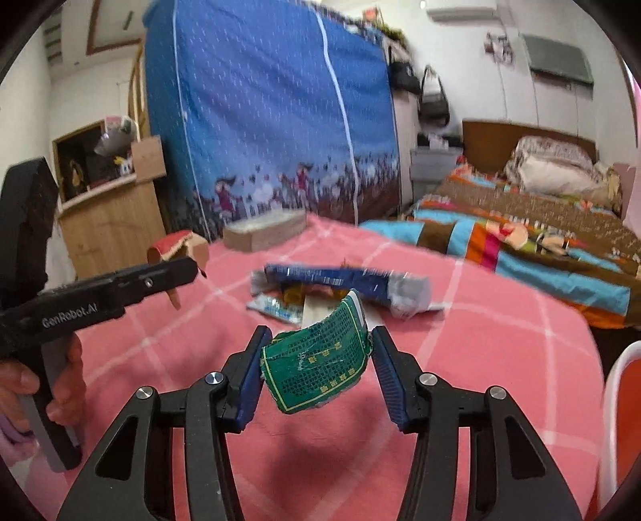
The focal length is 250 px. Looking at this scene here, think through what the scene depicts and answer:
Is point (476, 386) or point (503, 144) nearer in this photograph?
point (476, 386)

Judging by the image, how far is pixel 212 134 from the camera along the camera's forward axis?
67.9 cm

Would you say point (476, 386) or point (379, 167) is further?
point (379, 167)

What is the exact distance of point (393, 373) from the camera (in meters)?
0.079

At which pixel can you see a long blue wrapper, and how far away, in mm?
(341,277), 204 mm

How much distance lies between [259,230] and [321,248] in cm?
10.0

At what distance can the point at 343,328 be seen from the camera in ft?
0.343

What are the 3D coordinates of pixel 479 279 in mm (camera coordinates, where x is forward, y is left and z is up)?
(223, -174, -13)

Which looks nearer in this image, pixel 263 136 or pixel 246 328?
pixel 246 328

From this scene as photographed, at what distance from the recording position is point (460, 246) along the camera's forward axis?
1.528ft

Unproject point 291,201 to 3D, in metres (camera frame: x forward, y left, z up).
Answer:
(0.971, 0.104, 0.267)

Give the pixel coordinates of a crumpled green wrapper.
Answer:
(317, 361)

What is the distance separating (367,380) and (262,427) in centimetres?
6.9

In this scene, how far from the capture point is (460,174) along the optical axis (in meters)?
1.539

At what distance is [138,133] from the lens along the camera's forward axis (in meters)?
1.004

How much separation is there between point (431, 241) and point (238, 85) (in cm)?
81.4

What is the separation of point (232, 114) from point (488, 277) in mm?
862

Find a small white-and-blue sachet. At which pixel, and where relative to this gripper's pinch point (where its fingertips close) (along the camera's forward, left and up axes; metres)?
(277, 309), offset (0.087, 0.037, -0.001)

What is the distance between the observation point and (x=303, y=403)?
0.084 metres

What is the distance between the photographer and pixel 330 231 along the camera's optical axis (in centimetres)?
39.3
